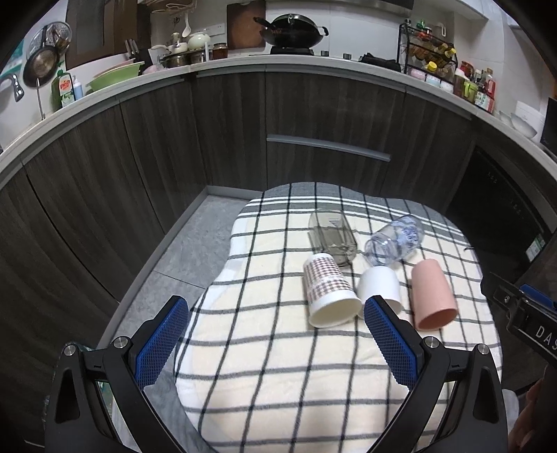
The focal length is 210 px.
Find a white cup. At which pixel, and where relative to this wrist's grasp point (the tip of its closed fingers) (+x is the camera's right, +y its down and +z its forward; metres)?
[381,284], offset (0.145, 0.032, 0.135)

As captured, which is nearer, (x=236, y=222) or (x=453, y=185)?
(x=236, y=222)

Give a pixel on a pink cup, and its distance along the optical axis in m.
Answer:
(432,292), 0.247 m

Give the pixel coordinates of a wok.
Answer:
(290, 31)

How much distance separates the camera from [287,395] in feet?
0.709

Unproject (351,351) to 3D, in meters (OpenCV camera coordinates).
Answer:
(0.106, 0.161, 0.257)

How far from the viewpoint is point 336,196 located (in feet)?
1.665

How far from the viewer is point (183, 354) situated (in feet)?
0.816

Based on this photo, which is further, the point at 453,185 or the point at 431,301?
the point at 453,185

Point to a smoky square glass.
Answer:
[332, 239]

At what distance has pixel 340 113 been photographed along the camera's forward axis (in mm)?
778

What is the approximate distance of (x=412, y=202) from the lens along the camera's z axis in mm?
501

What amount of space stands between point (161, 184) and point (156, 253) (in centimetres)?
32.3

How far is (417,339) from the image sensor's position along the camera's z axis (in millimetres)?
66

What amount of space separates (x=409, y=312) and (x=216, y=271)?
0.812 meters

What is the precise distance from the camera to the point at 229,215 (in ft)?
3.926

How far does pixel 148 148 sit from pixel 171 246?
0.524 meters

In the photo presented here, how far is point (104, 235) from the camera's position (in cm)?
57.9

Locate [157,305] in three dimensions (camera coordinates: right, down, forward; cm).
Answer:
(-51.8, 30.3, 79.6)

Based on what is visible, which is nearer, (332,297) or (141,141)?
(332,297)

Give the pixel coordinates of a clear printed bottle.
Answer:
[395,244]

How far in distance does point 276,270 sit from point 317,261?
80 millimetres

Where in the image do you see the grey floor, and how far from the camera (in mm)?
(181,258), 983 mm
